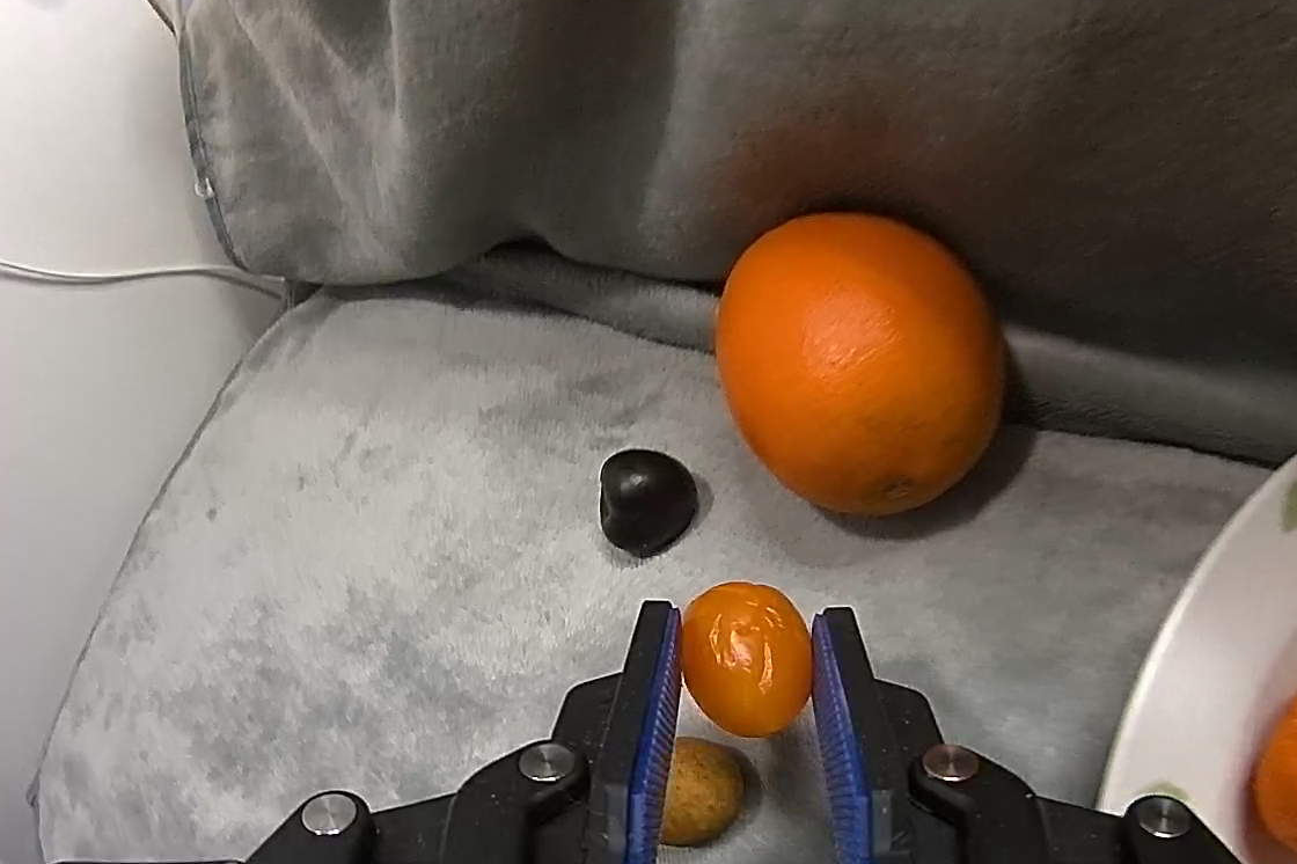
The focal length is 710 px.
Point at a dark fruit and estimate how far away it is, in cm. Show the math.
Pixel: (651, 496)
Opposite edges: (649, 449), (649, 556)
Span in the image = 556 − 449 = 107 px
True span ≈ 2.8 cm
Depth = focal length × true span / span in the image = 710 × 2.8 / 107 = 18.6 cm
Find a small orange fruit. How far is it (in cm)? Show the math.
Pixel: (741, 632)
Opposite edges: (746, 583), (746, 737)
Span in the image = 737 − 583 = 154 px
True span ≈ 2.7 cm
Depth = focal length × true span / span in the image = 710 × 2.7 / 154 = 12.4 cm
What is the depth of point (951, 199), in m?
0.133
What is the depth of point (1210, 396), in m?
0.141
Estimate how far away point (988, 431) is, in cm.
14.6
